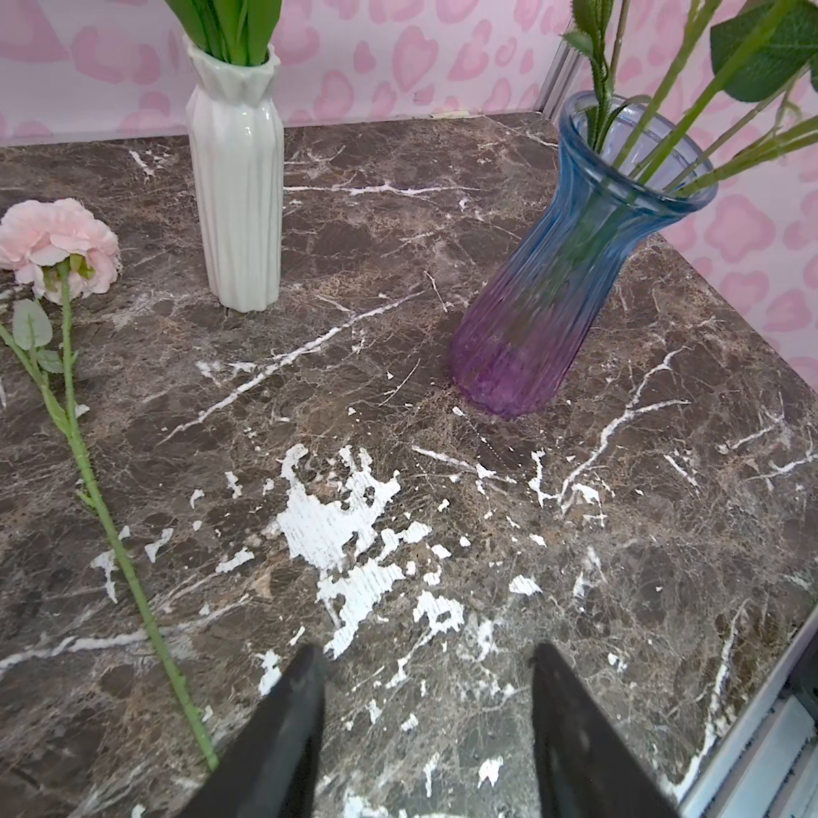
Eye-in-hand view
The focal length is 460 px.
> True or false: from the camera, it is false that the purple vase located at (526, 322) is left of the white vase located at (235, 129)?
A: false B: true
B
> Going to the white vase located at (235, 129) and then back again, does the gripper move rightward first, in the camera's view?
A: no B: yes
A
